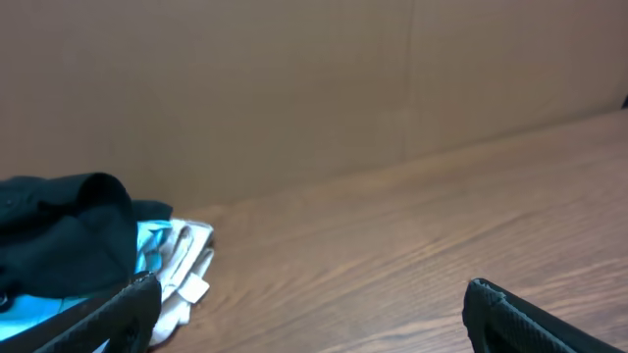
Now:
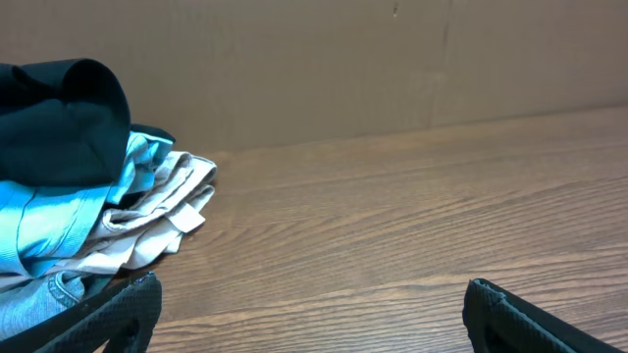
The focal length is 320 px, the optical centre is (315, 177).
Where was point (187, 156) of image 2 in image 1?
[187, 228]
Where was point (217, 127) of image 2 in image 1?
[208, 186]
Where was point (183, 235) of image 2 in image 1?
[192, 305]
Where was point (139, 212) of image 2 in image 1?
hidden
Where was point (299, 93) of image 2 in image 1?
[281, 147]
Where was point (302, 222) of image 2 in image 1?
[295, 278]
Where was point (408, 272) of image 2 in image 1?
[389, 322]
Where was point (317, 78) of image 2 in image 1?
[296, 133]
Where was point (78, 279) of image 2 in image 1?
out of view
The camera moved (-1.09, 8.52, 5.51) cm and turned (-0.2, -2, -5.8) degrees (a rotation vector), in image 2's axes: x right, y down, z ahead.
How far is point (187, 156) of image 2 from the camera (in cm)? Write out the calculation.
Match in image 1: (187, 228)
Lens distortion: small
Corrected for the turn = (187, 228) rotated by (0.2, 2, 5.8) degrees = (195, 214)
Shift in y = 214 − 156 = 58 px
Pixels from centre = 214 − 177 = 37 px
Depth = (focal length × move down − pixels from centre × move ahead) / shift = (320 × 8.52 − 37 × 5.51) / 58 = (2726.4 − 203.87) / 58 = 2522.53 / 58 = 43.5 cm
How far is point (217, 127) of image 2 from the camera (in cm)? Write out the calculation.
Match in image 1: (208, 186)
Lens distortion: small
Corrected for the turn = (208, 186) rotated by (0.2, 2, 5.8) degrees = (220, 175)
Shift in y = 175 − 127 = 48 px
Pixels from centre = 175 − 177 = -2 px
Depth = (focal length × move down − pixels from centre × move ahead) / shift = (320 × 8.52 − (-2) × 5.51) / 48 = (2726.4 − (-11.02)) / 48 = 2737.42 / 48 = 57.0 cm
